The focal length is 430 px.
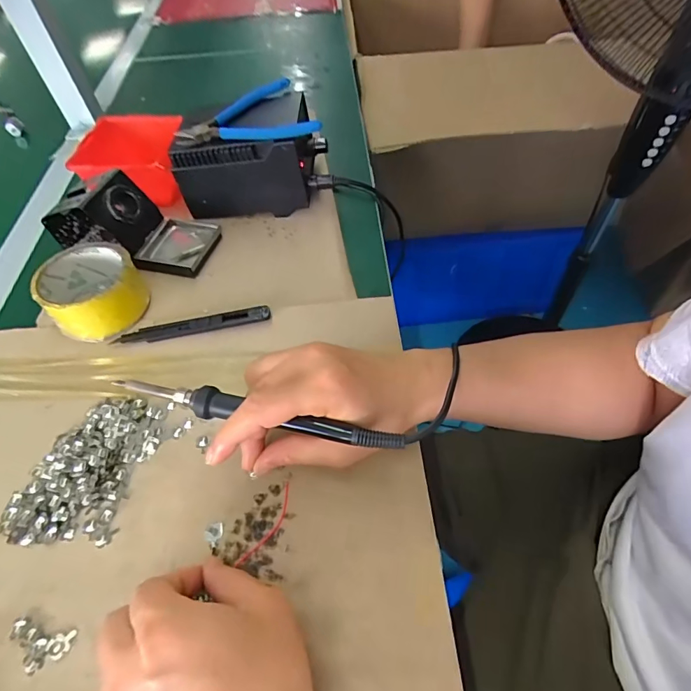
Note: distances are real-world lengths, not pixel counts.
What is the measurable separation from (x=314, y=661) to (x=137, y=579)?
125 millimetres

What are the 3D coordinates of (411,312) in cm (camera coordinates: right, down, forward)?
(20.1, -9.9, 131.8)

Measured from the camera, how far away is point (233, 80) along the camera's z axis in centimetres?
90.7

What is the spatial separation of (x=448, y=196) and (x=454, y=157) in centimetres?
11.6

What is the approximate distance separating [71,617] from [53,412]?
0.530ft

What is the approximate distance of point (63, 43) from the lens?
0.580 m

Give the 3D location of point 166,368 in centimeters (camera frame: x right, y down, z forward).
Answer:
(-16.1, 2.1, 39.0)

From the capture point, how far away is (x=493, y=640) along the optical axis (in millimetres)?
373

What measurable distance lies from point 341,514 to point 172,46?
3.676ft

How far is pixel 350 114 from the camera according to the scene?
69.1 centimetres

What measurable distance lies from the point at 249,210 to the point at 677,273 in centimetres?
113.6

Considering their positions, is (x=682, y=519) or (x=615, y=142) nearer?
(x=682, y=519)

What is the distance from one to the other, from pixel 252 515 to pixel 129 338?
21.1 centimetres

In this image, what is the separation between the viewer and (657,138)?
0.621 meters

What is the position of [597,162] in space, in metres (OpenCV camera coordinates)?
(0.448, -0.325, 0.771)

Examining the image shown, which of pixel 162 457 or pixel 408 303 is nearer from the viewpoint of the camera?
pixel 162 457

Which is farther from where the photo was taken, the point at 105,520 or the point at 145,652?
the point at 105,520

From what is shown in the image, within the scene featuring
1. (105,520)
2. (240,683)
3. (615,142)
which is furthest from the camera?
(615,142)

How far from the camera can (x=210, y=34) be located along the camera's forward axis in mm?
931

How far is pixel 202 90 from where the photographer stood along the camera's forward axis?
93.8 centimetres

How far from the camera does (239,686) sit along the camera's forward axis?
18.9 cm

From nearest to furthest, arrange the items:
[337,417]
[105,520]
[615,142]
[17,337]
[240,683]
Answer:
[240,683], [337,417], [105,520], [17,337], [615,142]

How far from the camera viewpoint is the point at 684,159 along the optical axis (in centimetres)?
135.8
